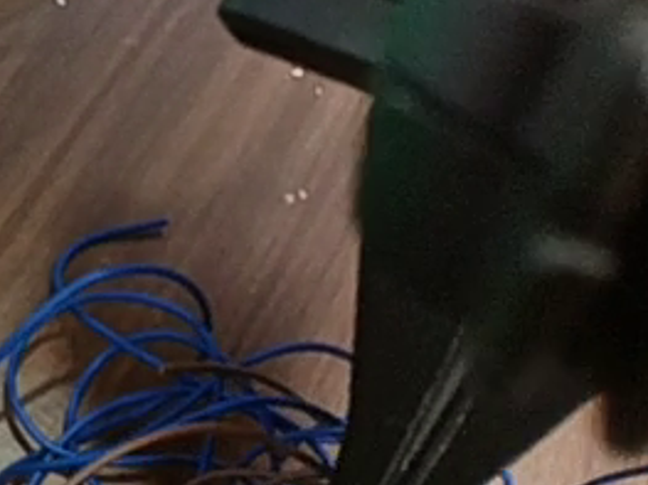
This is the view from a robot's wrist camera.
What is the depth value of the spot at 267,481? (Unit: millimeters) about 169 mm
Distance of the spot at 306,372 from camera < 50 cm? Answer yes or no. yes
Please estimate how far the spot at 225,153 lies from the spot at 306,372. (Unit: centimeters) about 6.5 cm
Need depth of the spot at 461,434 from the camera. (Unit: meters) about 0.108 m
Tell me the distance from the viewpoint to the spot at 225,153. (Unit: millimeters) about 224 mm
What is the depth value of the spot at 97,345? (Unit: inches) about 7.1 in
